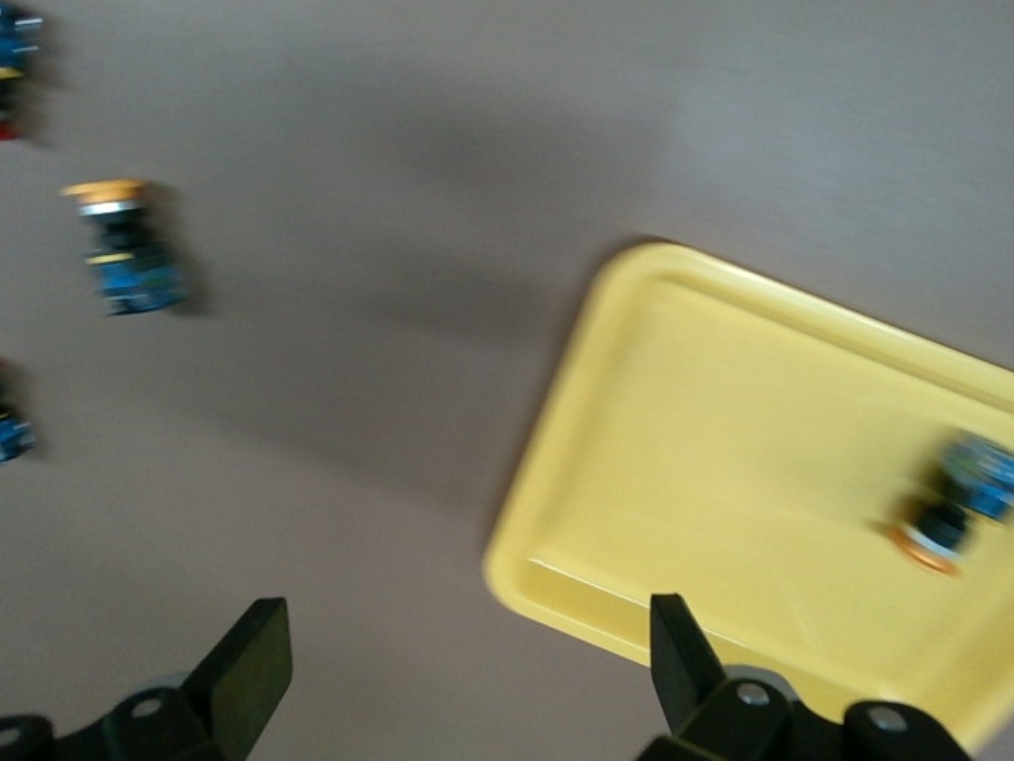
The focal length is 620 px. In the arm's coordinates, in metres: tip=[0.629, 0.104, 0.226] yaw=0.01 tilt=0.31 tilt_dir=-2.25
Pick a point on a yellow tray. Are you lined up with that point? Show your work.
Yellow tray: at (737, 436)
Spot straight below the gripper: (563, 352)
Error right in the picture ≈ 0.108 m
Error up in the picture ≈ -0.050 m
Picture right, in the arm's axes = (cos(yaw), sin(yaw)) = (cos(0.01), sin(0.01)) = (1.000, 0.010)
Picture up, in the arm's axes = (-sin(yaw), cos(yaw)) = (-0.010, 1.000)
Move = error right · picture right + error up · picture up = 0.108 · (1.000, 0.010) + (-0.050) · (-0.010, 1.000) = (0.108, -0.049) m
New position = tip + move = (0.629, 0.104) + (0.108, -0.049) = (0.737, 0.055) m
Distance to move = √(0.108² + (-0.049)²) = 0.119 m
Lined up (within 0.02 m)? 0.119 ≥ 0.02, so no
